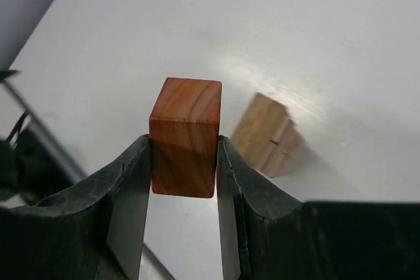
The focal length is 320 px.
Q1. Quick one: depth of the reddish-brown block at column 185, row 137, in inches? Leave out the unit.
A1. 5.4

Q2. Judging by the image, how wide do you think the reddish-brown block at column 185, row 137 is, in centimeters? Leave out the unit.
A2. 2.9

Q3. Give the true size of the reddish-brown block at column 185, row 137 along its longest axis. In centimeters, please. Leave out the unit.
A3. 5.8

